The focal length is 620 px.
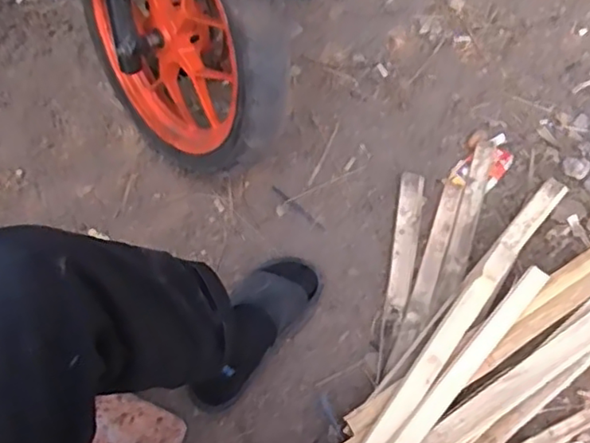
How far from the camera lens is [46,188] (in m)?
1.114

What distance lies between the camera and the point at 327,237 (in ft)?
3.407

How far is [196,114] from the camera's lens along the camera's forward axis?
120.7 cm

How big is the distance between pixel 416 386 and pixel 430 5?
0.825m

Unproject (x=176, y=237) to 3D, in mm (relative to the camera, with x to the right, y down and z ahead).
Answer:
(-205, 27, 1048)

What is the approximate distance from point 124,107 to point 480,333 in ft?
2.542

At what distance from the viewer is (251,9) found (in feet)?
2.537

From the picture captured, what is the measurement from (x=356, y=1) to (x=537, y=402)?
0.889 m

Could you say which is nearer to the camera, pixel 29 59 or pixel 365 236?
pixel 365 236

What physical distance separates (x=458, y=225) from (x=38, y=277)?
2.438 feet

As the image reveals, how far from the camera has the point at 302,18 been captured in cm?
133.4

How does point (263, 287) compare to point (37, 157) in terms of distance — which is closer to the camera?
point (263, 287)

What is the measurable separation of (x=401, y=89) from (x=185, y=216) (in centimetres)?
47.9

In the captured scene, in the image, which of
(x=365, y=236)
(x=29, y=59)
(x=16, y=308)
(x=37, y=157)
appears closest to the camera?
(x=16, y=308)

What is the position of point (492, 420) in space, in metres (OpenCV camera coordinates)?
(0.270, 0.273, 0.853)

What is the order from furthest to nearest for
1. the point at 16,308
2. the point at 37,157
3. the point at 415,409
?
1. the point at 37,157
2. the point at 415,409
3. the point at 16,308

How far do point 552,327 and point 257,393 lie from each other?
1.466 feet

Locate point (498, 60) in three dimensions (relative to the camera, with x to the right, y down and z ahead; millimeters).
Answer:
(393, -312, 1216)

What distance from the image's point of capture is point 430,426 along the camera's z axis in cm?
83.4

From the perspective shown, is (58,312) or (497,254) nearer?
(58,312)

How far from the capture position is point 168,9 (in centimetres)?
95.8

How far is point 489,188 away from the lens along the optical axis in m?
1.058

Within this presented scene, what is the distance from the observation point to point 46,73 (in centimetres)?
127.0
